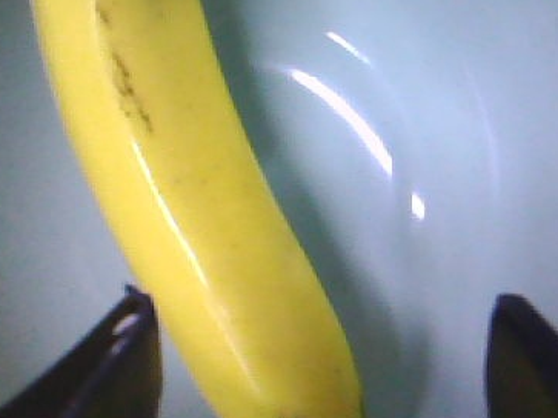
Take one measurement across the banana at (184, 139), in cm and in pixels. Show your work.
Physical span ≈ 4.0 cm
Edge pixels: (84, 173), (241, 121)
Span in the image = √((241 − 84)² + (173 − 121)²) = 165 px
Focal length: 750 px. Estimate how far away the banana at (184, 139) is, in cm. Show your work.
Depth = focal length × physical span / span in the image = 750 × 4.0 / 165 = 18.2 cm
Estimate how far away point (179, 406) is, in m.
0.205
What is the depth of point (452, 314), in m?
0.209
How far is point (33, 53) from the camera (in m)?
0.212
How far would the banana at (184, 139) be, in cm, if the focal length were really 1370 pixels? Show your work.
Depth = focal length × physical span / span in the image = 1370 × 4.0 / 165 = 33.2 cm
